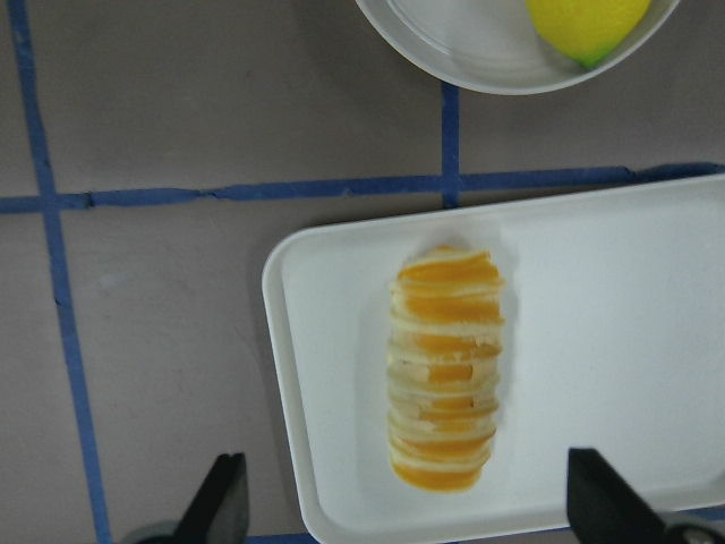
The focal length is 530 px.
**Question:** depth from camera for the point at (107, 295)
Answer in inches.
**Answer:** 12.6 in.

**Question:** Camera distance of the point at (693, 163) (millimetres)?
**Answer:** 310 mm.

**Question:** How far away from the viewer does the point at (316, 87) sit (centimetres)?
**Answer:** 29.7 cm.

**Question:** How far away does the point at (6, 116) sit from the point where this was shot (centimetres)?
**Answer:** 29.6 cm.

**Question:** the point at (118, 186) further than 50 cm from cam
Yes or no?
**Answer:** No.

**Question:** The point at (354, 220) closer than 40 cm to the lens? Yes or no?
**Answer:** Yes.

